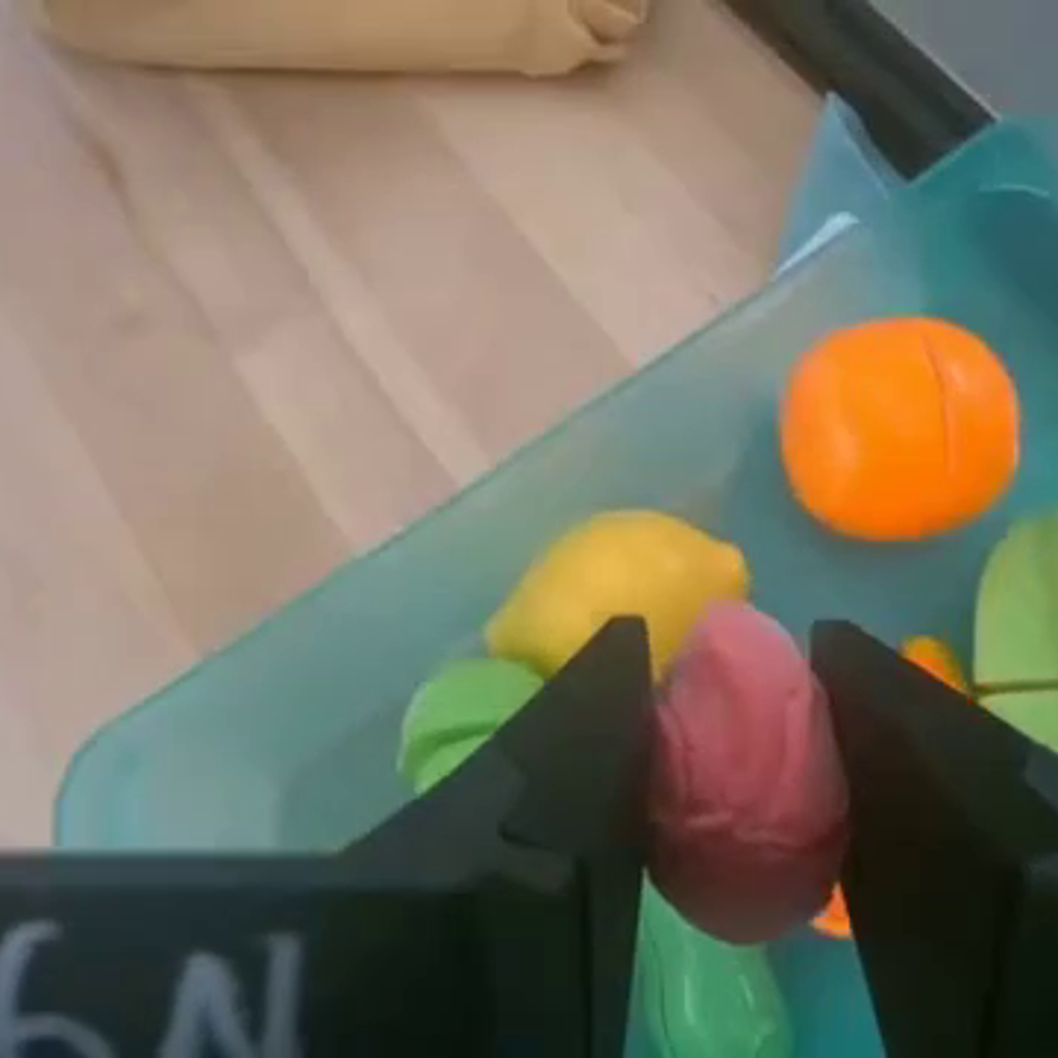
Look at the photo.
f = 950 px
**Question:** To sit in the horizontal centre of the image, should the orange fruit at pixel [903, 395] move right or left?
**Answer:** Left

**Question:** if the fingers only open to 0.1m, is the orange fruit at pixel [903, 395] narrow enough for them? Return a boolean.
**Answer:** True

